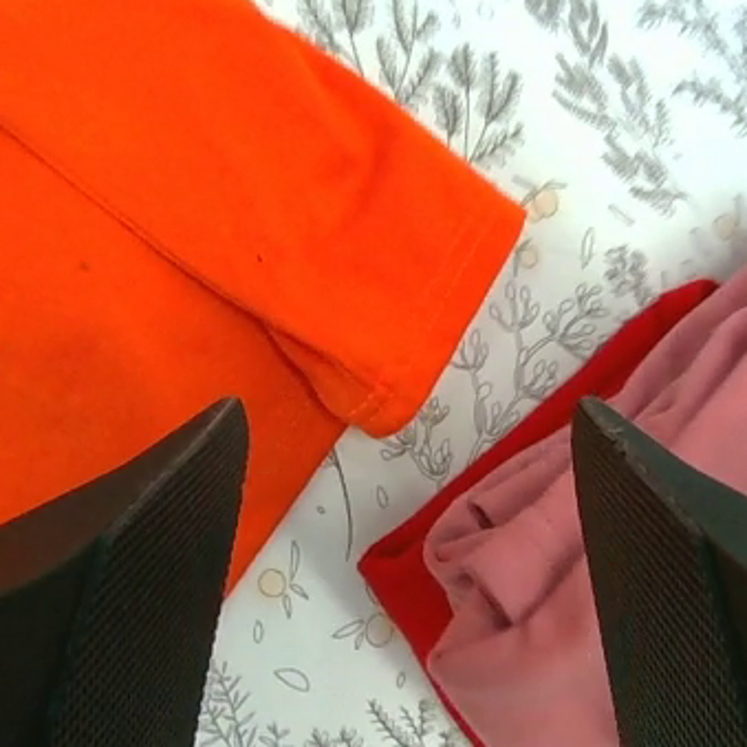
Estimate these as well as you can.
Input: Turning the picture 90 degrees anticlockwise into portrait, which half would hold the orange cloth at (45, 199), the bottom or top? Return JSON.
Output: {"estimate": "bottom"}
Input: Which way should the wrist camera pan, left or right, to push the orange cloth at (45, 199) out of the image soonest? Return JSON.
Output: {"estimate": "right"}
